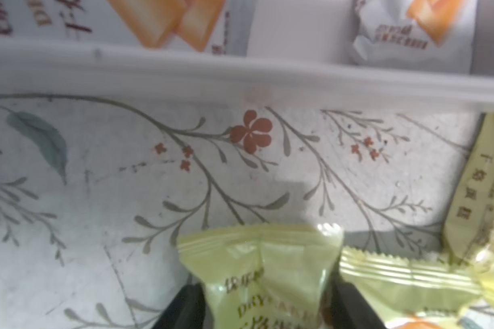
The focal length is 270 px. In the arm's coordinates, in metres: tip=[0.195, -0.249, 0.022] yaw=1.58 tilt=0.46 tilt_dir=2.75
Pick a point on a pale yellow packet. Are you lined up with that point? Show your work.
Pale yellow packet: at (262, 324)
Where the gripper would land: (263, 297)
Offset right in the picture ≈ -0.002 m
Offset up in the picture ≈ -0.003 m
Picture right, in the arm's axes = (cos(yaw), sin(yaw)) = (cos(1.58), sin(1.58)) = (-0.009, 1.000)
Picture up, in the arm's axes = (-sin(yaw), cos(yaw)) = (-1.000, -0.009)
Move = offset right × picture right + offset up × picture up = -0.002 × (-0.009, 1.000) + (-0.003) × (-1.000, -0.009) = (0.003, -0.002) m
Target = tip + move = (0.195, -0.249) + (0.003, -0.002) = (0.198, -0.251) m
Distance to move = √(0.003² + (-0.002)²) = 0.004 m
Lined up (within 0.02 m)? 0.004 < 0.02, so yes
